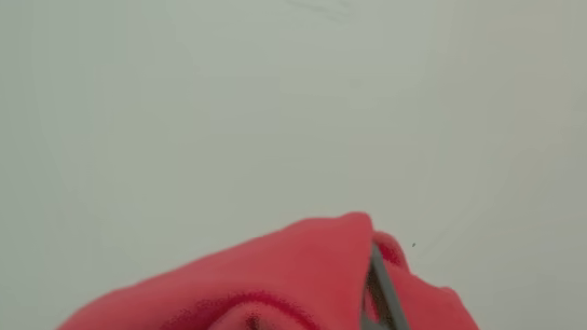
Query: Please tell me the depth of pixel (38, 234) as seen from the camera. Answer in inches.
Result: 18.3
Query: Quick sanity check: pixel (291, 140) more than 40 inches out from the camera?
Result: no
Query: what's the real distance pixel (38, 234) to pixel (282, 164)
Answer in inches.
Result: 8.6
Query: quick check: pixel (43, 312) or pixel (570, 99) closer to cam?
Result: pixel (43, 312)
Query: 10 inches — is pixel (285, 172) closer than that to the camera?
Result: no
